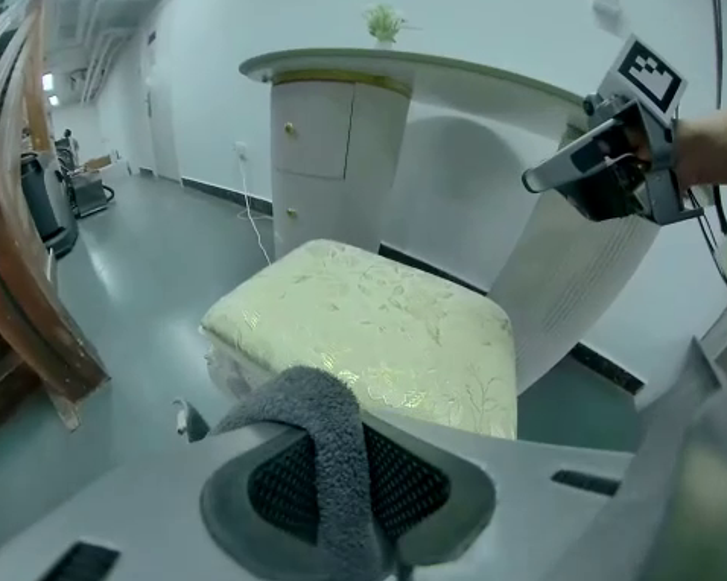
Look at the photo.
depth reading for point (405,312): 255 mm
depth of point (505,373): 215 mm
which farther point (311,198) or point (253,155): Point (253,155)
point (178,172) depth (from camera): 1830 mm
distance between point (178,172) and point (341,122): 2501 mm
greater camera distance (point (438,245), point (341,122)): Point (438,245)
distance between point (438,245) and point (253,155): 1274 mm
